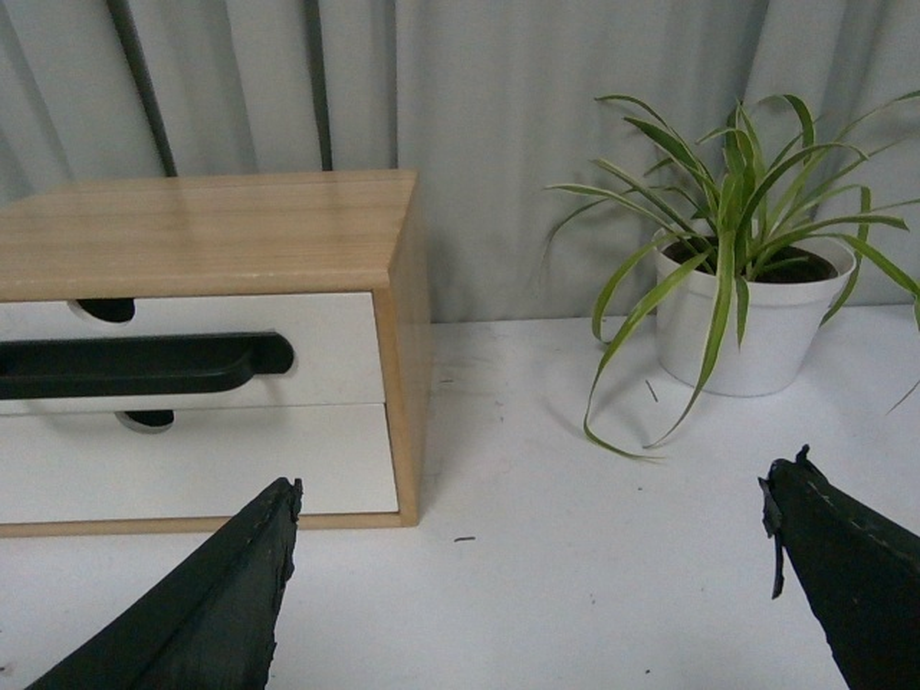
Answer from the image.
Along the direction of approach, how far does the drawer at (338, 345) lie ahead of the tips (cm)?
about 22.8 centimeters
left or right of the gripper, the drawer at (338, 345)?
left
